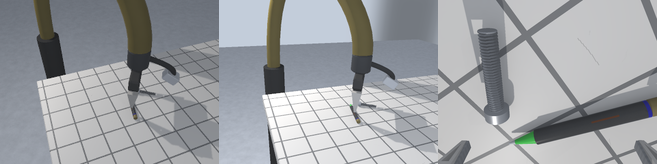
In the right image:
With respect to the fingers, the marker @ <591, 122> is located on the right.
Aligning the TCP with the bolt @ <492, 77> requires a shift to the left.
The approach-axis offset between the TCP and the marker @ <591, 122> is 14 millimetres.
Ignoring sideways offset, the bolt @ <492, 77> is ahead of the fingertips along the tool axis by 12 millimetres.
